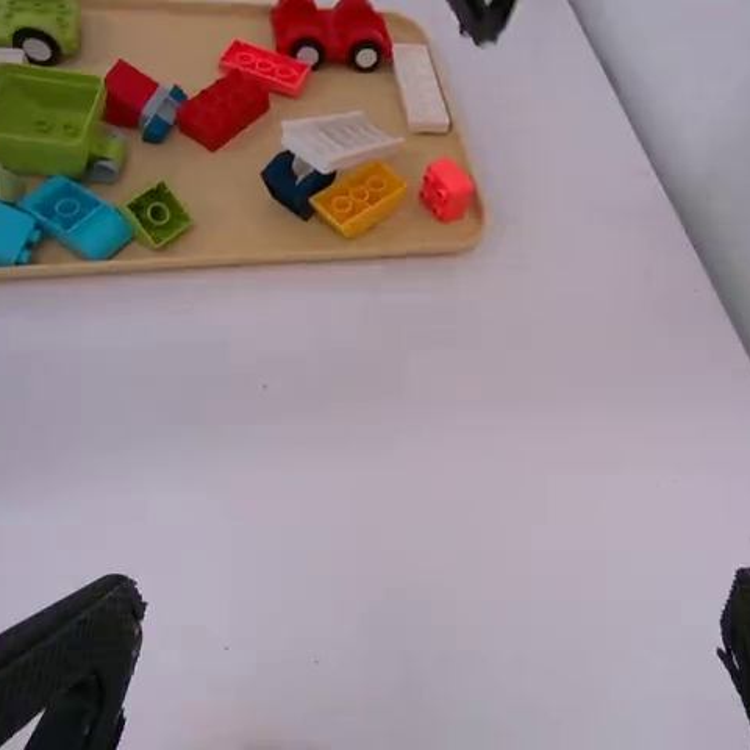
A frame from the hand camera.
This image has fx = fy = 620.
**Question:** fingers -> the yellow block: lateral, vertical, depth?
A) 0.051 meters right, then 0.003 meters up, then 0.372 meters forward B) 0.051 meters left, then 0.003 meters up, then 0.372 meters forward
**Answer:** B

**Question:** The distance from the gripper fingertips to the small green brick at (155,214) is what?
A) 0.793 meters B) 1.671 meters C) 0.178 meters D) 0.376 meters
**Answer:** D

